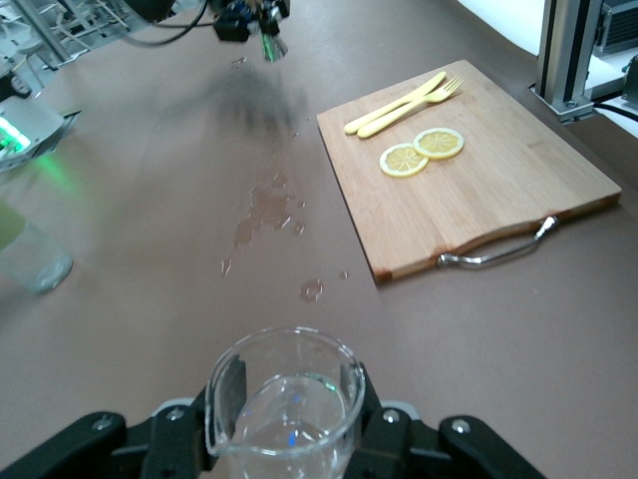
distance from camera to the surface at x=330, y=451? Answer in inches. Roughly is fine. Answer in JSON.
Answer: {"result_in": 5}
Which is farther away in this picture, the surface at x=14, y=312 or the surface at x=411, y=276? Answer in JSON.
Answer: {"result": "surface at x=14, y=312"}
Is the surface at x=211, y=406 farther from the camera than the surface at x=345, y=276, or is it the other way around? Answer in JSON.
Answer: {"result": "surface at x=345, y=276"}
